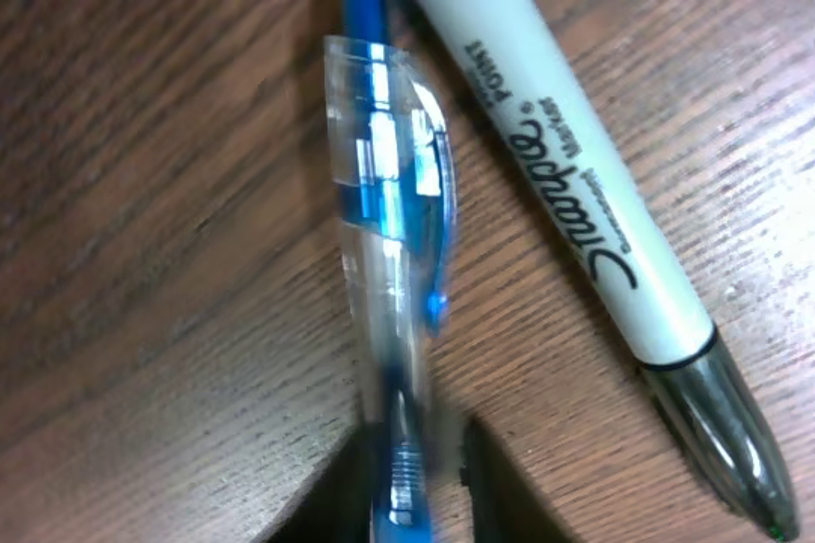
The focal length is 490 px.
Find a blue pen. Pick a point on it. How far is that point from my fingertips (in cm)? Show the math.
Where the fingertips would meet: at (421, 449), depth ~ 9.5 cm
Blue pen: at (391, 165), depth ~ 7.1 cm
Ahead = object depth - fingertip depth = 7.1 - 9.5 = -2.4 cm
Right of the fingertips ~ -0.4 cm
Down from the fingertips ~ -5.0 cm
Distance = sqrt(ahead**2 + right**2 + down**2) = sqrt((-2.4)**2 + (-0.4)**2 + (-5.0)**2) = 5.6 cm
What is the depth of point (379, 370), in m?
0.086
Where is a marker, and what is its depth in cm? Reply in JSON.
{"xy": [495, 32], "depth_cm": 5.7}
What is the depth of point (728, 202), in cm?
7.5
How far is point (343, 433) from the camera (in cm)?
9.8
